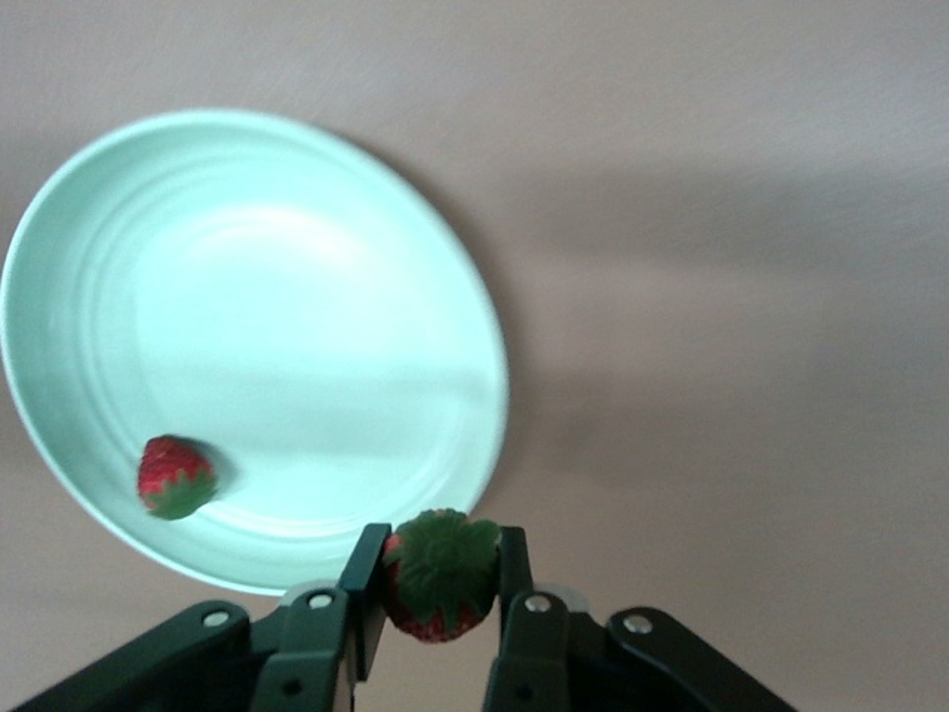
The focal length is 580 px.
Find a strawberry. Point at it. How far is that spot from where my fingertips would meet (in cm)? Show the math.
Where the fingertips would meet: at (443, 579), depth: about 16.4 cm
Strawberry: at (441, 570), depth: about 13.5 cm
Ahead = object depth - fingertip depth = 13.5 - 16.4 = -2.9 cm
Right of the fingertips: about 0.1 cm
Down from the fingertips: about -1.3 cm
Distance = sqrt(ahead^2 + right^2 + down^2) = sqrt((-2.9)^2 + 0.1^2 + (-1.3)^2) = 3.2 cm
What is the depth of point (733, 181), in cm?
20.7
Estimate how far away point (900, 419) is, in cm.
23.2
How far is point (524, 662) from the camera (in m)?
0.093
